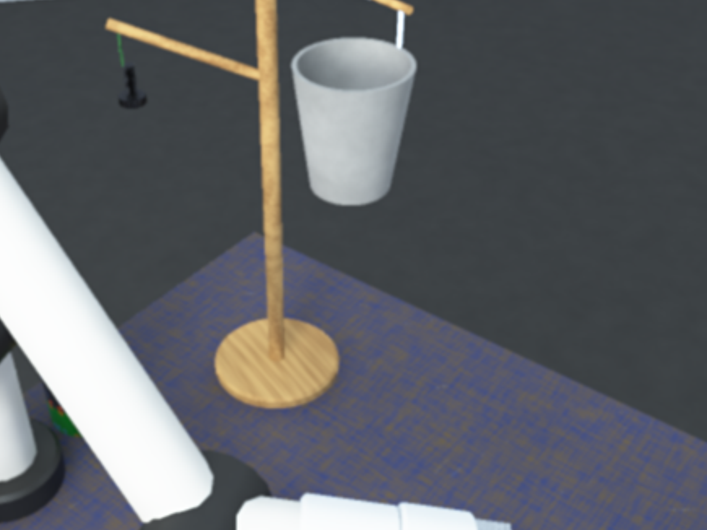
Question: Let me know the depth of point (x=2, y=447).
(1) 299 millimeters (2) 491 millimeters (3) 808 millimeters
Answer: (3)

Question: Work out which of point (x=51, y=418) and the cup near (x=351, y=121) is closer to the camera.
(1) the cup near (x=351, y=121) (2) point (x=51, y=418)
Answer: (1)

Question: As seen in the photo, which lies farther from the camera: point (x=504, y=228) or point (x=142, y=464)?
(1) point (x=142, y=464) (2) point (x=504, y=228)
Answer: (2)

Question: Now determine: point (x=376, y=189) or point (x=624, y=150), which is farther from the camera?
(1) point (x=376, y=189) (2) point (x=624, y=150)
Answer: (2)

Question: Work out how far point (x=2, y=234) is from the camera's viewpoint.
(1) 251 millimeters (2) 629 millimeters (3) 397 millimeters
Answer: (2)

